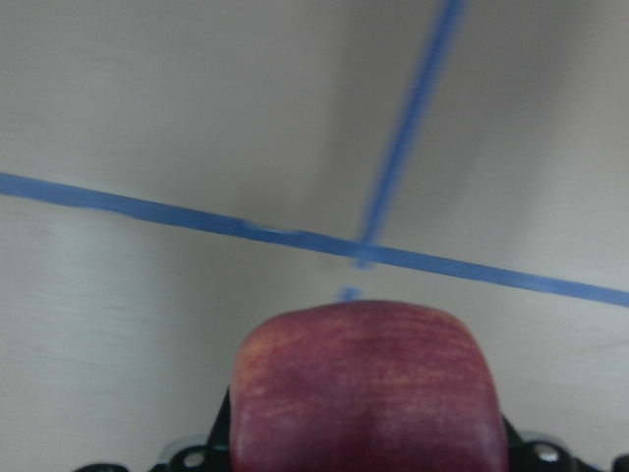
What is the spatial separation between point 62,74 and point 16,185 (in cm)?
5.6

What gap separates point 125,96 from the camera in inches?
7.95

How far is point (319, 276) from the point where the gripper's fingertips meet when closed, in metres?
0.098

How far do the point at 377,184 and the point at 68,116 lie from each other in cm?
14.8

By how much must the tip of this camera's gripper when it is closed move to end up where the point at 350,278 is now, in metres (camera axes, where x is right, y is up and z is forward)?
(0.006, 0.035, 0.094)

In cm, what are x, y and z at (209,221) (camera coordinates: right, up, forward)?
(-5.4, 0.8, 22.9)

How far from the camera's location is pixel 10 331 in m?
0.232

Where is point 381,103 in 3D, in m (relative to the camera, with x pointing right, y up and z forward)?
(0.032, 0.065, 0.222)

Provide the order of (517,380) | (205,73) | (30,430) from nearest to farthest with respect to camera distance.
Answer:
(205,73)
(30,430)
(517,380)

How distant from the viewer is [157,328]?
0.245 meters

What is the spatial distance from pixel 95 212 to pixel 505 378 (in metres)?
0.265

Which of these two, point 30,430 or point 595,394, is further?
point 595,394

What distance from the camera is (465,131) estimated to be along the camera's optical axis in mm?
235

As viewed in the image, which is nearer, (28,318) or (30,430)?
(28,318)

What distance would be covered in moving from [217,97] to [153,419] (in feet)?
0.609

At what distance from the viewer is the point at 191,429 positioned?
272 millimetres

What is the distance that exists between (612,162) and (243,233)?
20.9cm

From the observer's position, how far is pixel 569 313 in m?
0.289

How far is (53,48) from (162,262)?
0.106 metres

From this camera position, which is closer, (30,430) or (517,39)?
(517,39)

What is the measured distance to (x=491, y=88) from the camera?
0.229m

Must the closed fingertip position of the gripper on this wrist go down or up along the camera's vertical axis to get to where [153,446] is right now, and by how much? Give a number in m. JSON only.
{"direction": "down", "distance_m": 0.067}

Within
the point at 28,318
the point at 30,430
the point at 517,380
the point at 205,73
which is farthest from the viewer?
the point at 517,380

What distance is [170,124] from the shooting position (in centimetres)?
20.9

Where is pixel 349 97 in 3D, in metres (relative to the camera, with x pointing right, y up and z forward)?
(0.015, 0.067, 0.218)

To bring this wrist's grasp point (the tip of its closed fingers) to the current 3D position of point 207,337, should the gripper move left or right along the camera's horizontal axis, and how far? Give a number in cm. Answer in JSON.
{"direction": "left", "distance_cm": 7.3}

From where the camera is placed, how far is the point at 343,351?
13.1cm
